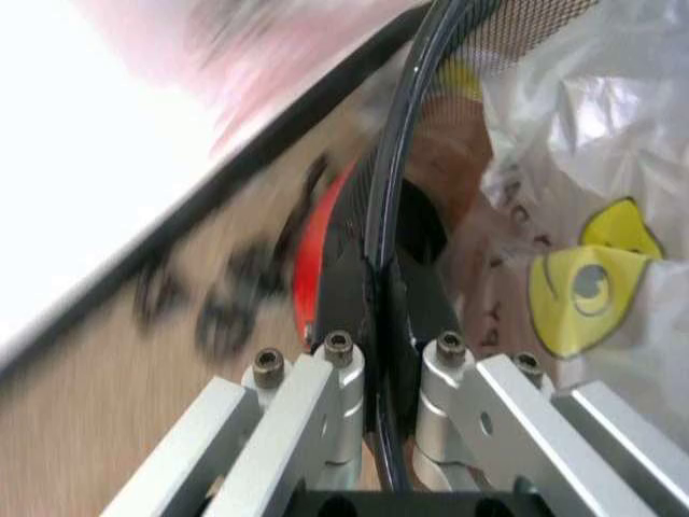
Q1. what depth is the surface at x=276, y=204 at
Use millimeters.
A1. Somewhere near 441mm.

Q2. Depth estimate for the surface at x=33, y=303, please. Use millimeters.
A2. Roughly 314mm.

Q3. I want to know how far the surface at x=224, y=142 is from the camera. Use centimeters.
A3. Depth: 36.0cm.

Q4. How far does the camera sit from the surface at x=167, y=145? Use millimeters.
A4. It's roughly 313mm from the lens.

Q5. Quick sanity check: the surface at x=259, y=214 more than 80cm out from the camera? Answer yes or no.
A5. No

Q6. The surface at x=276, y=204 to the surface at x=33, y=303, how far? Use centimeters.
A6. Looks like 24.9cm.

